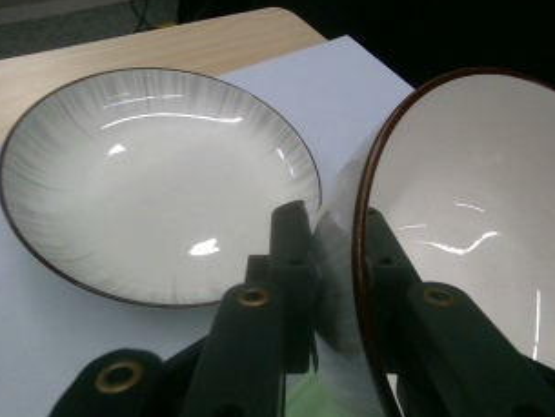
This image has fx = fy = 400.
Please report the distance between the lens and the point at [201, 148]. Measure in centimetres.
It's about 27.8 centimetres away.
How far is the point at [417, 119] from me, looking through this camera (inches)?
About 4.4 inches.
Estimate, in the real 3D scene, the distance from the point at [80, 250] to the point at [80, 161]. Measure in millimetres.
~65 millimetres
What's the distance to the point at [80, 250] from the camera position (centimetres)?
The point at [80, 250] sits about 20.6 centimetres away.
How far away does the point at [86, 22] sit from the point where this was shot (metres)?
The depth is 1.415 metres.
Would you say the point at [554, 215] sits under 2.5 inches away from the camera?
No
